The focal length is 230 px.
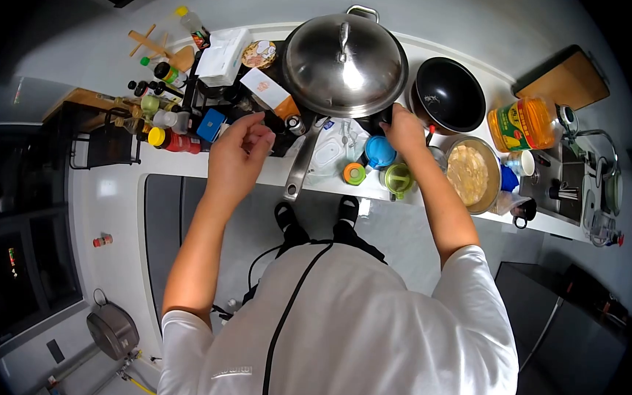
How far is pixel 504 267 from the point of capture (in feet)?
4.305

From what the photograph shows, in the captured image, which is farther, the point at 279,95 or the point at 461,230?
the point at 279,95

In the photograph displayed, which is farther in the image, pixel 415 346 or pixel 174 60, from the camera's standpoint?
pixel 174 60

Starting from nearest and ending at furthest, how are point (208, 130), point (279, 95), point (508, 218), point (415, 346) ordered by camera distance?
point (415, 346) → point (279, 95) → point (208, 130) → point (508, 218)

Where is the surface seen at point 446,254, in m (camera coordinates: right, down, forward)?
(0.258, 0.107, 0.380)

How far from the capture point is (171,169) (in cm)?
101.8

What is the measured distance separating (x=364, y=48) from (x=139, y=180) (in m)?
0.971

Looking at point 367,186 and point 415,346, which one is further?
point 367,186

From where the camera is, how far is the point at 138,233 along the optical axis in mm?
782

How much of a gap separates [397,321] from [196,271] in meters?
0.298

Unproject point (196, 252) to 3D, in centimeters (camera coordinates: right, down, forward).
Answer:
(-18.5, 8.3, 30.7)

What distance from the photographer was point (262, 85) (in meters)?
0.500

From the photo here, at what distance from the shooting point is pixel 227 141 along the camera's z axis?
297 mm

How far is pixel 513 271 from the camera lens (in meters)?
1.340

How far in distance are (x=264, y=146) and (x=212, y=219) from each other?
13.7 cm

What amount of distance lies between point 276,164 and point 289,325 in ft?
1.653

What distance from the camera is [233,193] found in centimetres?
31.2

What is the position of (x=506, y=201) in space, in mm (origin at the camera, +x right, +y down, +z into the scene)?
(612, -3, 531)

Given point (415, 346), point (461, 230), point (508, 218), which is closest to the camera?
point (415, 346)

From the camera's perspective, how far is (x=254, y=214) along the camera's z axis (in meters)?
1.605

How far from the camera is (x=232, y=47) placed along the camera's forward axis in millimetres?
547

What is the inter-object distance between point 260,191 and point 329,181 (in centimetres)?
99.5

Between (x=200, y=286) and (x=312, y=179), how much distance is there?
0.432 meters
